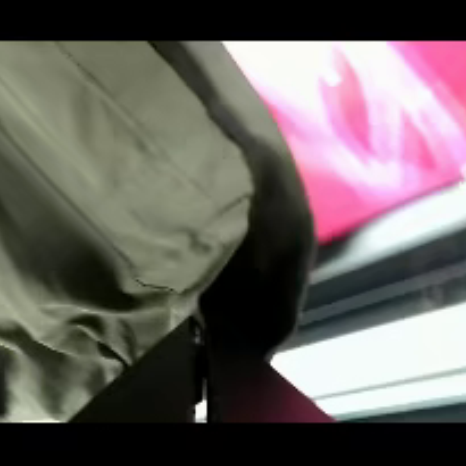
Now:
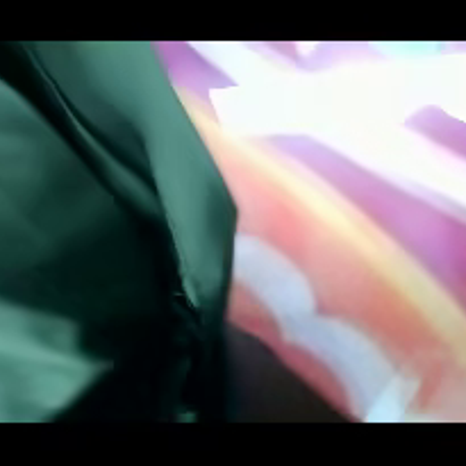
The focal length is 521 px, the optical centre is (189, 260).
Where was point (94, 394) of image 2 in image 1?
on the gripper
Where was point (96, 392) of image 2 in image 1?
on the gripper
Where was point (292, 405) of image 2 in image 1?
on the gripper
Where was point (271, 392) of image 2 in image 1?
on the gripper
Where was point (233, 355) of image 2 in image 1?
on the gripper
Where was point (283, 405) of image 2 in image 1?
on the gripper
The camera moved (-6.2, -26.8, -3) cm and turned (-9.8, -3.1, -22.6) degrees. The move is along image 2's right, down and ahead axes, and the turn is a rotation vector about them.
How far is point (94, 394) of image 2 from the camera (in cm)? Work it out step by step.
Same point in image 1: it moves with the camera, so can't triangulate
Estimated depth ≈ 10.8 cm
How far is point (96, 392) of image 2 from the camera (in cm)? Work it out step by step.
Same point in image 1: it moves with the camera, so can't triangulate
Estimated depth ≈ 10.8 cm
